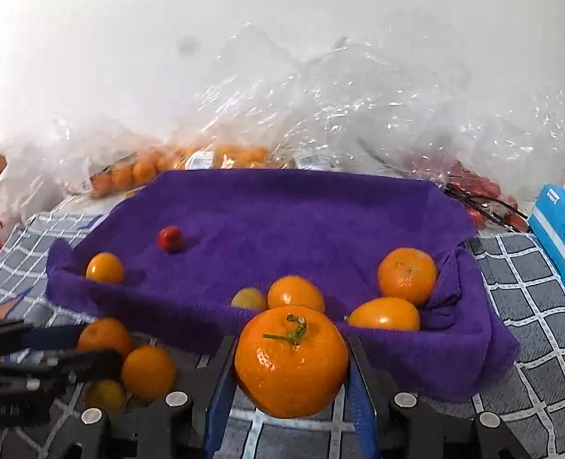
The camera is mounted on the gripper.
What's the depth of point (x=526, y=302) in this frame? 171mm.
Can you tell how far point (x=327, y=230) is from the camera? 271mm.
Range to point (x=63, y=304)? 202mm.
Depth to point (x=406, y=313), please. 146mm.
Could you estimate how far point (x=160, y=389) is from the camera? 132mm.
